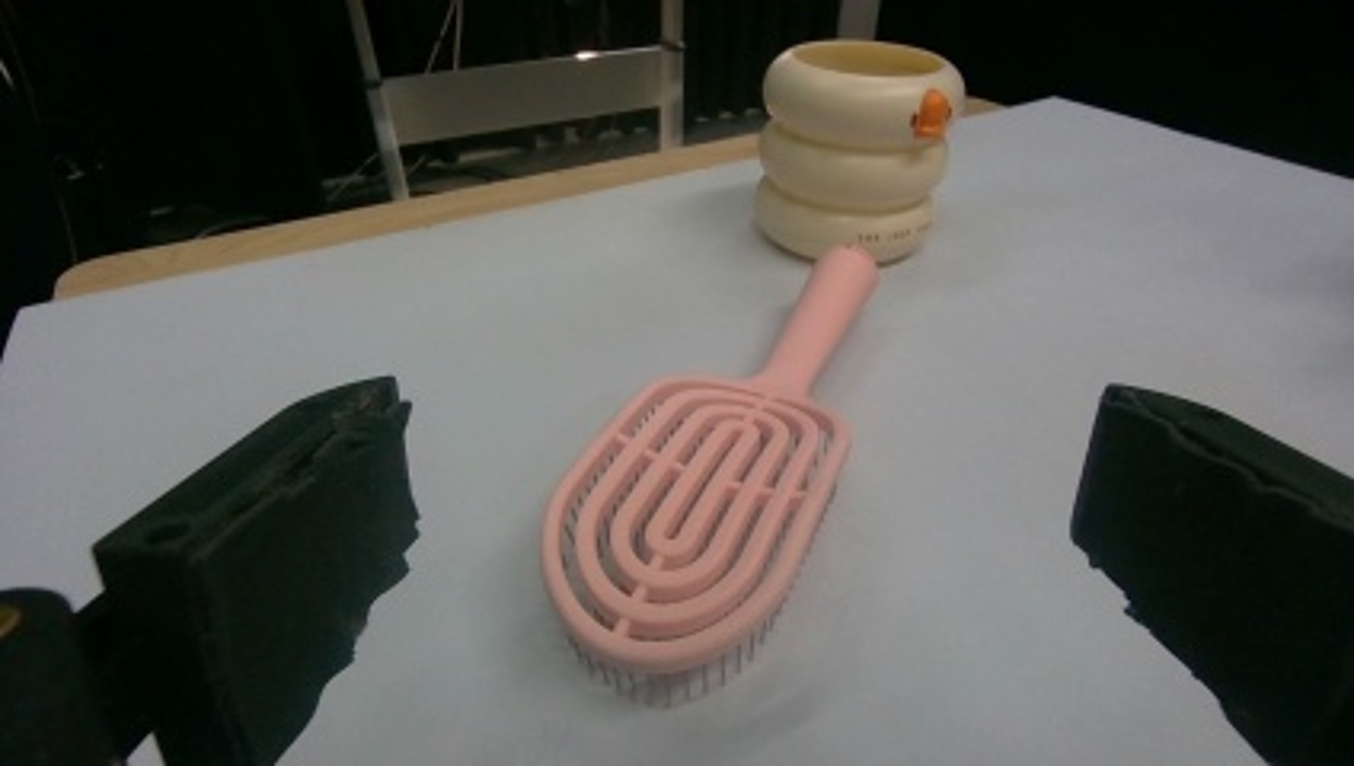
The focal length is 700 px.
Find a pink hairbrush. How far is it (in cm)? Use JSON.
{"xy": [688, 502], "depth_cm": 20.3}
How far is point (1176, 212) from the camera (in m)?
0.451
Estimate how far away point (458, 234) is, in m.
0.410
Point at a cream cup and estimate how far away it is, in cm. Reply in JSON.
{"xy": [867, 94], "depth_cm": 32.6}
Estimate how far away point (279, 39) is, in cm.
140.8
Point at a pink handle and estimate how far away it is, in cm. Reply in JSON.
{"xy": [844, 279], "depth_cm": 30.7}
